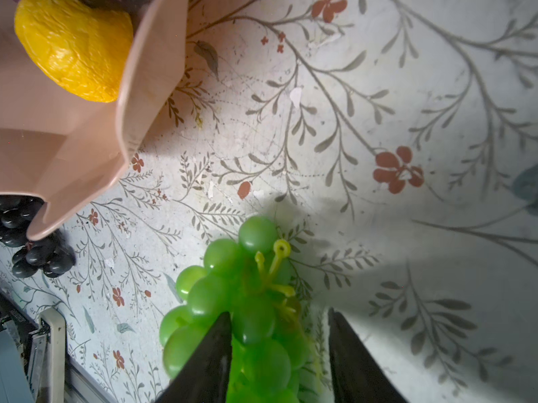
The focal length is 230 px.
Prompt: Which side of the gripper, right or left, faces away from the lemon at (x=75, y=52) in the camera image?
Response: Right.

Prompt: If the gripper moves right in the camera's view, relative to the lemon at (x=75, y=52) is it heading away from it or toward it?
Response: Away from it.

